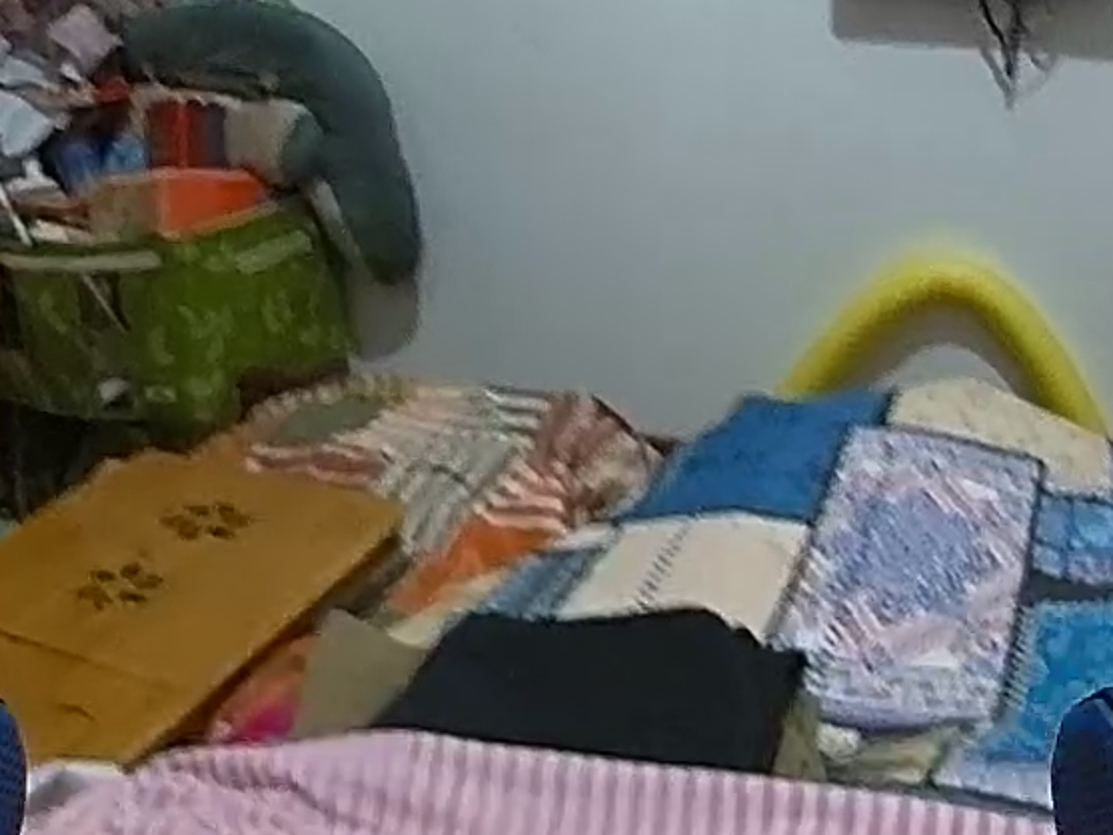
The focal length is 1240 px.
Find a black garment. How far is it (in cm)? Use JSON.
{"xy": [672, 690], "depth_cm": 70.2}
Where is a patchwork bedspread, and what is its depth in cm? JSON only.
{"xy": [972, 564], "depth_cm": 87.0}
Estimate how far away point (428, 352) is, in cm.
215.5
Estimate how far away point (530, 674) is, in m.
0.729
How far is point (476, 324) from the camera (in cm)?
209.2
